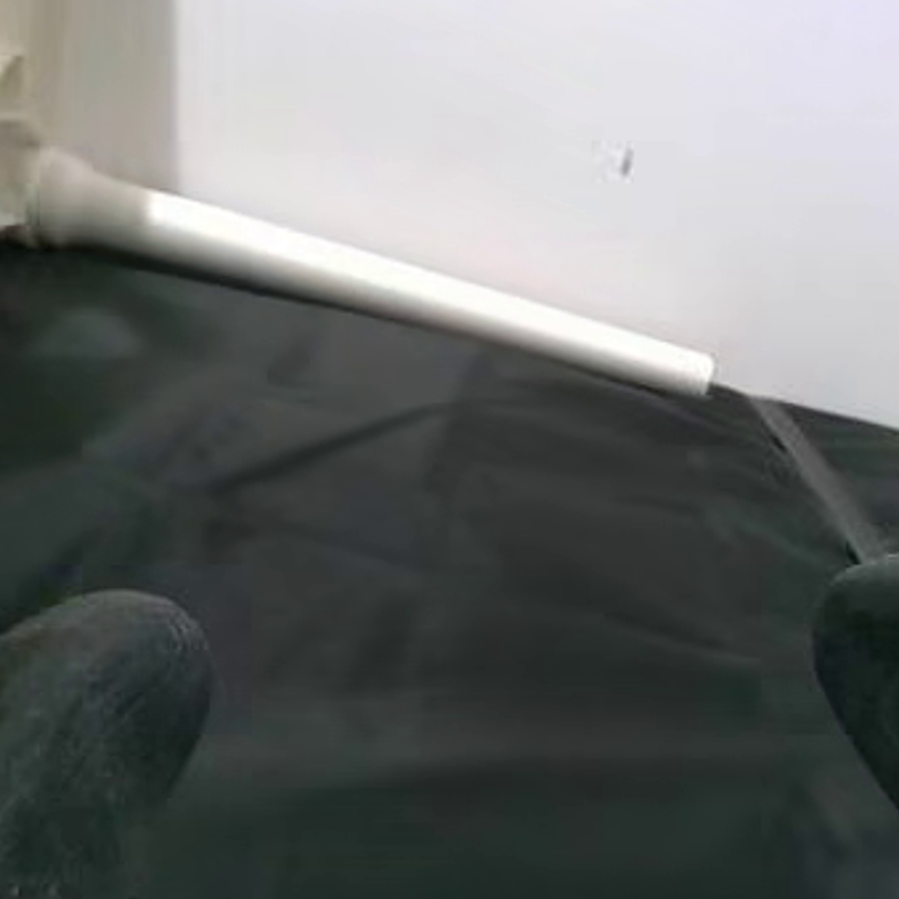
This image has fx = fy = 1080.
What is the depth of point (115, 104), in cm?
58.3
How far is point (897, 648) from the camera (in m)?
0.090
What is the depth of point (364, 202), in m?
0.588
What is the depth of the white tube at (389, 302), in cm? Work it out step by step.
Physical size ~ 35.0 cm
Edges: (31, 190), (681, 394)
Apparent size = sqrt((681 - 31)**2 + (394 - 190)**2) = 681 px
Depth = focal length * physical size / apparent size = 1080 * 35.0 / 681 = 55.5 cm
